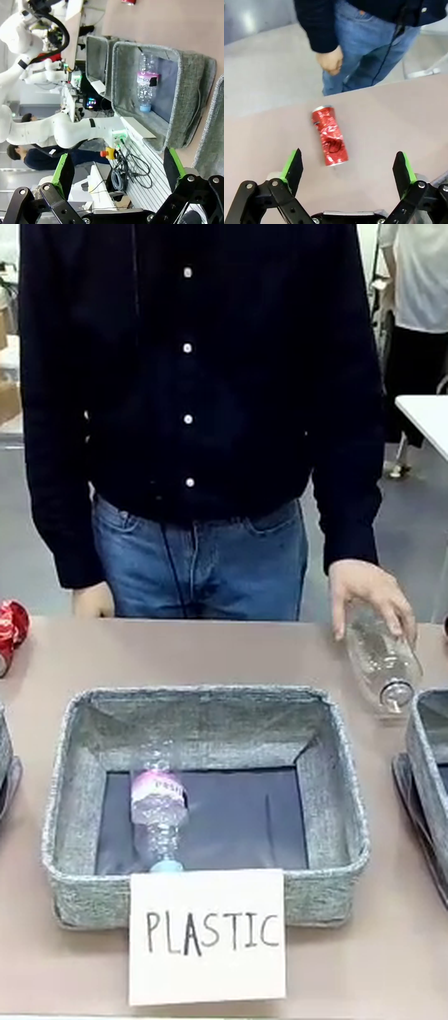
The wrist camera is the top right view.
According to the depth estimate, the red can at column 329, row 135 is 35.0 centimetres from the camera.
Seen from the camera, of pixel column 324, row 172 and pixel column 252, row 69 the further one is pixel column 252, row 69.
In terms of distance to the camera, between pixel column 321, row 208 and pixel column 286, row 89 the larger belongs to pixel column 286, row 89.
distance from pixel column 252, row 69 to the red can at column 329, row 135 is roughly 139.2 centimetres
